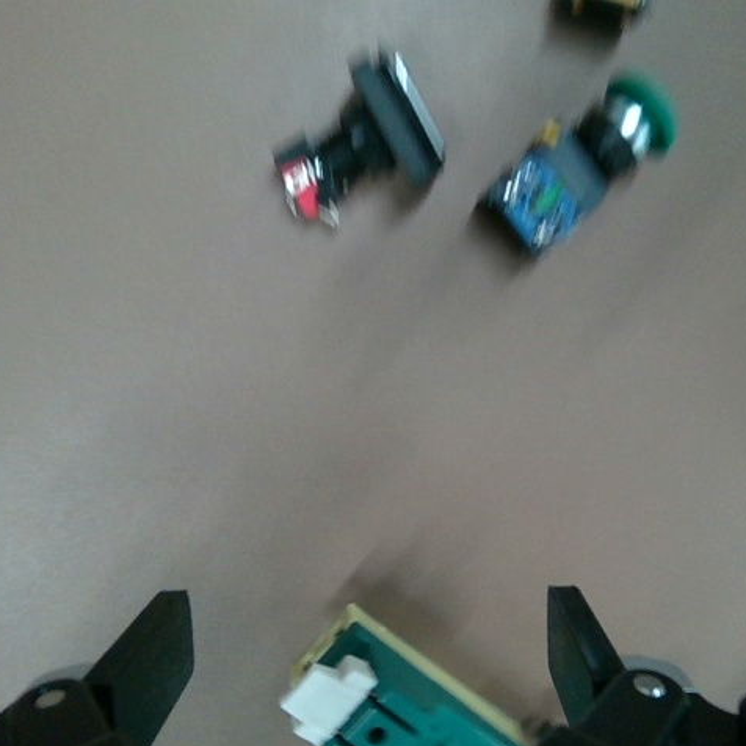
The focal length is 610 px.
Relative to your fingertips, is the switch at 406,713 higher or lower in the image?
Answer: lower
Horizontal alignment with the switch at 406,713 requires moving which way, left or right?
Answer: right
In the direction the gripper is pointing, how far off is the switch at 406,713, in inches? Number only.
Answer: 3.1
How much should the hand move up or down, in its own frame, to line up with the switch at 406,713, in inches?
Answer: down 3.6
